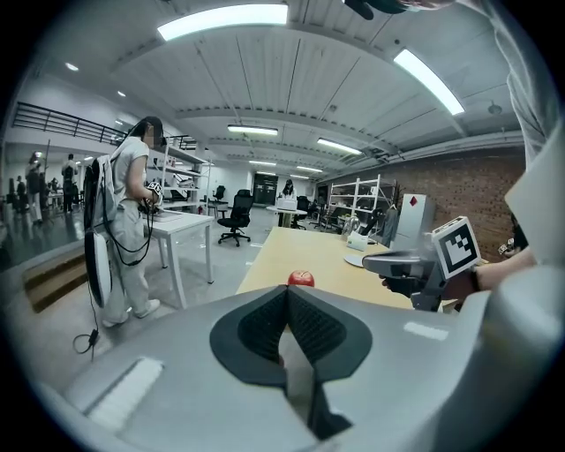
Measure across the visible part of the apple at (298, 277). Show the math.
True size ~ 7.2 cm
Edge pixels: (288, 276), (314, 279)
Size in the image = sqrt((314 - 288)**2 + (279 - 276)**2) = 26 px
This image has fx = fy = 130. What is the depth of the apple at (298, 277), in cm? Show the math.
Depth = focal length * true size / size in the image = 130 * 7.2 / 26 = 36.0 cm
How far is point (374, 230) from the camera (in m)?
3.306
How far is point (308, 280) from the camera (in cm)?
34.6
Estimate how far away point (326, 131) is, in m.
2.937
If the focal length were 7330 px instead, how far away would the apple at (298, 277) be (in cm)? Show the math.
Depth = focal length * true size / size in the image = 7330 * 7.2 / 26 = 2029.8 cm
